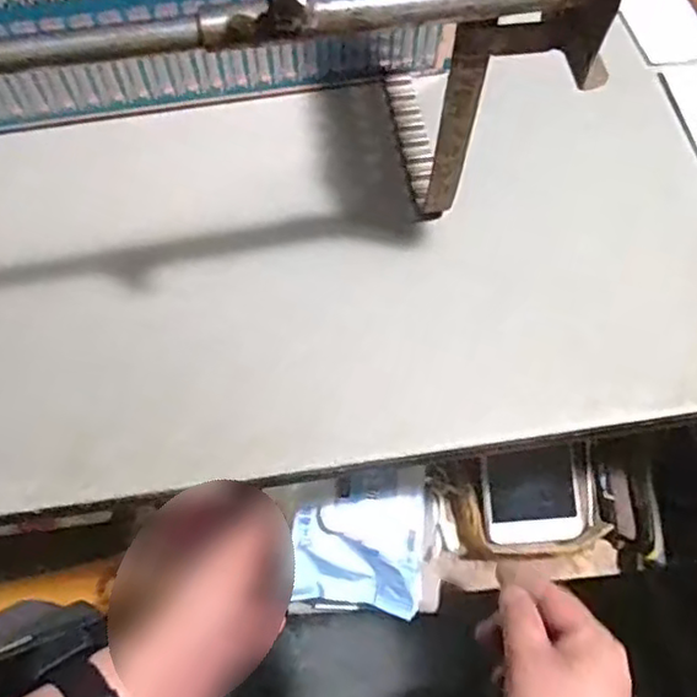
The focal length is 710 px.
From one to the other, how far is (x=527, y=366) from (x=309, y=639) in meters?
0.841

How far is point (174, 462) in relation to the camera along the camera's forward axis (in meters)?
0.365

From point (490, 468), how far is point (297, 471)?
0.838ft

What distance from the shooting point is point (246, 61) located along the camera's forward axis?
43.2 centimetres

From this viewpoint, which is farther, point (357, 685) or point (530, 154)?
point (357, 685)

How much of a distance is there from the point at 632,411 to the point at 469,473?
8.88 inches

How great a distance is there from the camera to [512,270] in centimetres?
42.1

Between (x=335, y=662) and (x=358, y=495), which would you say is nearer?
(x=358, y=495)

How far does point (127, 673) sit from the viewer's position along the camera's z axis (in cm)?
40.7

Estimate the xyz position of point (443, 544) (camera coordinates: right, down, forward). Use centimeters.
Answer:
(7.6, 15.3, 57.9)

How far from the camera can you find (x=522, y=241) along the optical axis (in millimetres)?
432

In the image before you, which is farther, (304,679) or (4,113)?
(304,679)

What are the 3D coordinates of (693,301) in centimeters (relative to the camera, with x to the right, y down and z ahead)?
(19.6, -2.7, 39.7)

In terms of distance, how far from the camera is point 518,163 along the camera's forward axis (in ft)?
1.539

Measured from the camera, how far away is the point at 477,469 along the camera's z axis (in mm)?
574

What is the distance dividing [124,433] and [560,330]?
0.242m

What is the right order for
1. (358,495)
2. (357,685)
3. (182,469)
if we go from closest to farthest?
(182,469)
(358,495)
(357,685)

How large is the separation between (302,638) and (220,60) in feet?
2.975

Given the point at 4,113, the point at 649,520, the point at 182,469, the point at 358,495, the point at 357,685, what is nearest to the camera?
the point at 182,469

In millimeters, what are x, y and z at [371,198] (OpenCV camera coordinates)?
(14, -94, 434)

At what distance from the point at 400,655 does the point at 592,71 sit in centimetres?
97.3

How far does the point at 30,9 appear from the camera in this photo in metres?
0.368

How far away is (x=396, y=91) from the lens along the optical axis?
457mm
